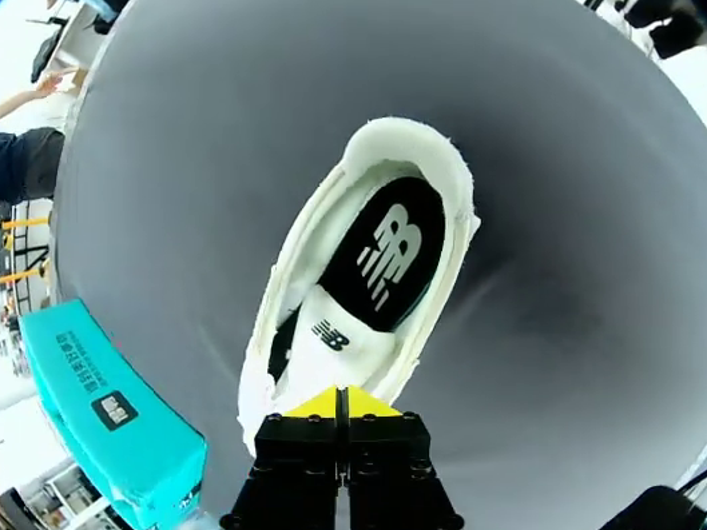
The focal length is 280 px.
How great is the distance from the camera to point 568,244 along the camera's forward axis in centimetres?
16.9

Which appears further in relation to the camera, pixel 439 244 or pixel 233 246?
pixel 233 246

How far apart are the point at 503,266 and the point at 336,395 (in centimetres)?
15.4

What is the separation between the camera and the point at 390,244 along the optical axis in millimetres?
161

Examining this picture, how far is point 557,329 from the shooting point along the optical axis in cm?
17.8

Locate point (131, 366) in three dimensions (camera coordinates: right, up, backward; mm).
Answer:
(-348, -155, -320)

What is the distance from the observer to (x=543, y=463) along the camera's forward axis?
0.19 meters

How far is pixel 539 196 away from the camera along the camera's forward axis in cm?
17.1

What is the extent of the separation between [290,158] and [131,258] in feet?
0.85

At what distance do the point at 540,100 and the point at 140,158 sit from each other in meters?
0.42

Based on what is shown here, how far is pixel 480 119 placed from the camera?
0.571 feet

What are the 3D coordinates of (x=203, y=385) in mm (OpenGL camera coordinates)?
(-174, -139, -274)

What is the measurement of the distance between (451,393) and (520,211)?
0.15 metres

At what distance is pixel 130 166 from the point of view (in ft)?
0.88

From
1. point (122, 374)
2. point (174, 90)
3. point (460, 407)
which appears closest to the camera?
point (460, 407)

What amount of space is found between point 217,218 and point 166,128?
14.6 centimetres

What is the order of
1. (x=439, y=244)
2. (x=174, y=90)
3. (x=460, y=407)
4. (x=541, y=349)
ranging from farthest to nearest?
1. (x=174, y=90)
2. (x=460, y=407)
3. (x=541, y=349)
4. (x=439, y=244)

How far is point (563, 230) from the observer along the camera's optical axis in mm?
169

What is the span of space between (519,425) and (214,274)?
12.56 inches

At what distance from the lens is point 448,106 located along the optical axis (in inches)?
7.02

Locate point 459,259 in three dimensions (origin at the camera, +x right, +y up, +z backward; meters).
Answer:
(0.047, 0.003, -0.119)

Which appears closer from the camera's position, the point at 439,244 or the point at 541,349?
the point at 439,244
